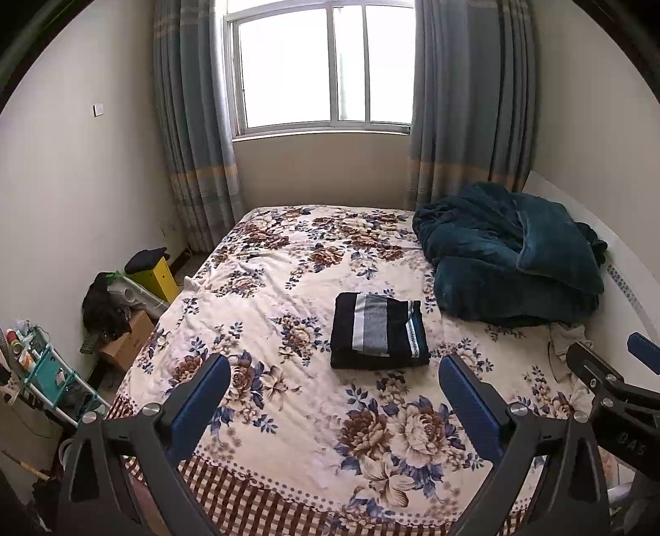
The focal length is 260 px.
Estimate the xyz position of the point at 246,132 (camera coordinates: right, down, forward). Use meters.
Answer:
(-0.683, -1.115, 1.799)

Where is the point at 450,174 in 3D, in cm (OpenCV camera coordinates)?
(78.8, -62.3, 146.8)

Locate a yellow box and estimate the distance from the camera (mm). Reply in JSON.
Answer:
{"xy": [158, 275], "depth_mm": 1500}

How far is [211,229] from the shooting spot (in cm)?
203.5

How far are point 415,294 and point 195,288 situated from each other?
974 millimetres

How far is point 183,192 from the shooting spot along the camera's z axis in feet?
6.201

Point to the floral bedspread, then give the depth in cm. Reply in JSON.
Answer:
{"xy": [289, 398], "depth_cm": 65.0}

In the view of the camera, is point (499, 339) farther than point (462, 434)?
Yes

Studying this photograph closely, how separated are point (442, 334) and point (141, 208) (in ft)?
7.262

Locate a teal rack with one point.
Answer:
(51, 373)

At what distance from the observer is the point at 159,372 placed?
70.4 cm

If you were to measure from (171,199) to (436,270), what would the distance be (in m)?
2.241

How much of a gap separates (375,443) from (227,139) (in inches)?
76.63

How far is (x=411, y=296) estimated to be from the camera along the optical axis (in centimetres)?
94.3

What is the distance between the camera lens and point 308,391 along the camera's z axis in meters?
0.670

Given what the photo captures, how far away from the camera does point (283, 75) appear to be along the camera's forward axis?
147.1 cm

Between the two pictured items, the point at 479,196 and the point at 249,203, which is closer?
the point at 479,196

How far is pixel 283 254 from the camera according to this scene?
1219mm

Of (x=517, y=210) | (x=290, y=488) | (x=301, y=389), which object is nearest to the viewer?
(x=290, y=488)

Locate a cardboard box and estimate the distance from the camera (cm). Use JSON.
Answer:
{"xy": [129, 339], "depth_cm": 115.9}

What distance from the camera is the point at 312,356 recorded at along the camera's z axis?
768 millimetres

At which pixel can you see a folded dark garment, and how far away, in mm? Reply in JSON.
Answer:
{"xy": [379, 331], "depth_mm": 750}
